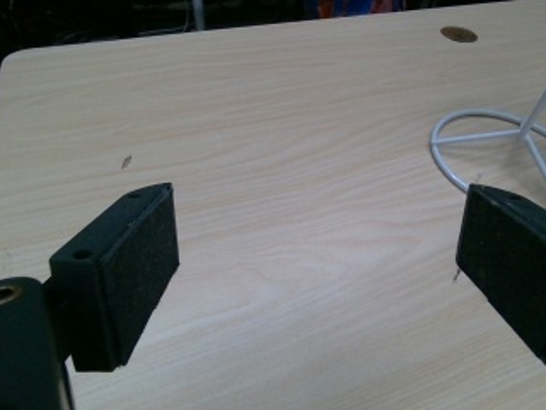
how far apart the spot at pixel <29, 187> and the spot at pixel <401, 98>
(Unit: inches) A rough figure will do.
Roughly 13 inches in a straight line.
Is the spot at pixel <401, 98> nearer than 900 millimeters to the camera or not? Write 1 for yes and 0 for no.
1
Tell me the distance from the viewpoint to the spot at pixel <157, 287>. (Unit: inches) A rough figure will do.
I'd estimate 4 inches.
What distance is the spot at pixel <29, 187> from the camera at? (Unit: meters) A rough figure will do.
0.28 meters, roughly.
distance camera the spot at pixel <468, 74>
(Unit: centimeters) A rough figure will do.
About 42 centimeters.
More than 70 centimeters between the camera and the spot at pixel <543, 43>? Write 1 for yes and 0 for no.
0
